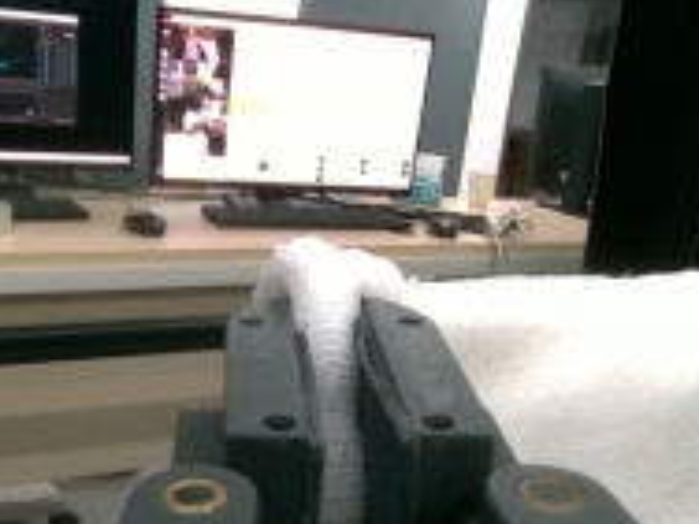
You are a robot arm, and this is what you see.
Input: The spot at pixel (161, 169) is how far from the camera (m)? Tell me briefly.
Output: Approximately 1.66 m.
Input: Need depth of the cloth at pixel (611, 418) from the camera. Answer in m. Tell me briefly.
Output: 0.13 m or so.
Input: Distance of the spot at pixel (206, 131) relative to the cloth at pixel (611, 418) (m)? Tell me briefly.
Output: About 1.61 m apart.
Input: Estimate the distance between the camera and the spot at pixel (184, 109). Answer in m. Tell me briefly.
Output: About 1.64 m from the camera.
Input: Not the pixel distance, the real one: how far is the spot at pixel (321, 473) from the spot at pixel (659, 224) (m)? Tell me briefly.
Output: Roughly 1.49 m in a straight line.
Input: distance camera the spot at pixel (433, 503)
Answer in m. Answer in a sentence.
Output: The depth is 0.08 m.
